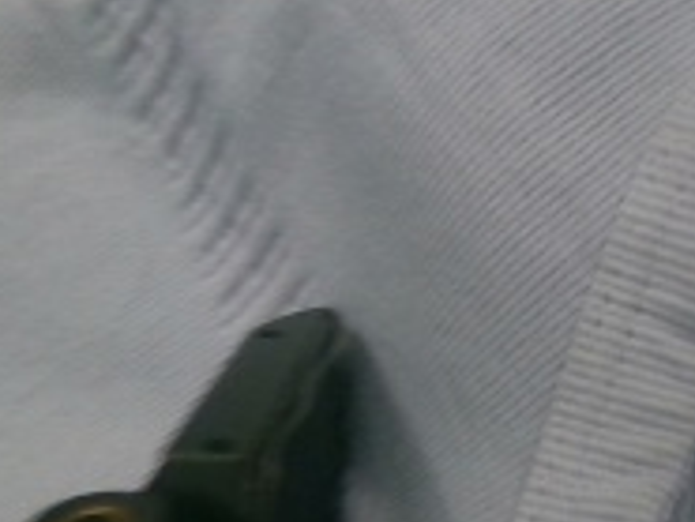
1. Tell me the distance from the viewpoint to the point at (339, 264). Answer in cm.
9.8
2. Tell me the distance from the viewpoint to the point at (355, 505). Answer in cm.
9.4
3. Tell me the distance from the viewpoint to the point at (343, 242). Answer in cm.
9.8
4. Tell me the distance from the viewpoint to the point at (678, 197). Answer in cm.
7.5
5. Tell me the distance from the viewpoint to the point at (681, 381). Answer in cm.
6.9
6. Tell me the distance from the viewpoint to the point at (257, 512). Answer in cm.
7.2
